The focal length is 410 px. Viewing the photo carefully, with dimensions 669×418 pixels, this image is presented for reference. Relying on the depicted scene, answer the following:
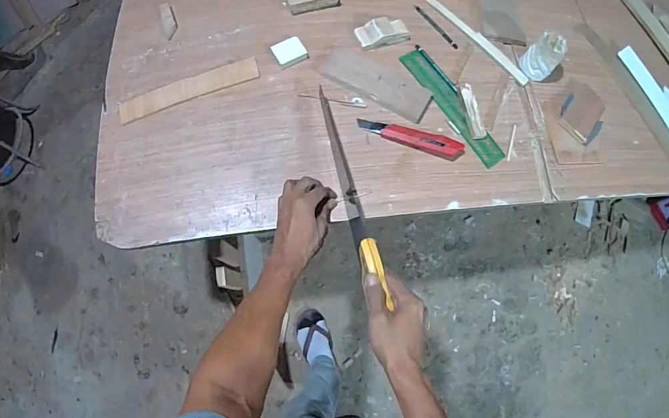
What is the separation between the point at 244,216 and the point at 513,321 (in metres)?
1.130

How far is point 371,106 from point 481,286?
95.2cm

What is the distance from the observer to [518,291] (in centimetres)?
137.3

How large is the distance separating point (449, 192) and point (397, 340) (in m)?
0.291

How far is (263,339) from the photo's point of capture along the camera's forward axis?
0.421 m

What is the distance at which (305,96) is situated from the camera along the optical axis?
67.5cm

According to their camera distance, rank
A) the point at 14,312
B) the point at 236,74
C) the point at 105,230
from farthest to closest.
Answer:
the point at 14,312, the point at 236,74, the point at 105,230

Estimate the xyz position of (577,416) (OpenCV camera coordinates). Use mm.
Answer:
(972, 821, 1277)

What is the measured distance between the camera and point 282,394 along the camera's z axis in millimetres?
1225

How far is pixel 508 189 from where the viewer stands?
65.4 cm

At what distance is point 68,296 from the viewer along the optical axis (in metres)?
1.274

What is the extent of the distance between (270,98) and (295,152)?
11.1 cm

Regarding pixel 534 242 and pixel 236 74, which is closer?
pixel 236 74

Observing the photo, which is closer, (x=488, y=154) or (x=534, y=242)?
(x=488, y=154)

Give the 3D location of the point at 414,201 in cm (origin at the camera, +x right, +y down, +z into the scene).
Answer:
(12.6, -1.3, 64.1)

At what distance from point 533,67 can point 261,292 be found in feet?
2.019

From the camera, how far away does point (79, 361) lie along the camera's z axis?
124.4cm

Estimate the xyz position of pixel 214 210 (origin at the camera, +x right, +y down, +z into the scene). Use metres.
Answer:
(-0.188, -0.001, 0.628)

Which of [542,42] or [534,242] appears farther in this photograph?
[534,242]

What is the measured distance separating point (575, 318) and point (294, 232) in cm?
133.1

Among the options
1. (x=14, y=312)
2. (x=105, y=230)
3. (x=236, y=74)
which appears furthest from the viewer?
(x=14, y=312)

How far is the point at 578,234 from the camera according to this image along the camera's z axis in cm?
142.7

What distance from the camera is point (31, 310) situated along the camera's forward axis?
124.0cm
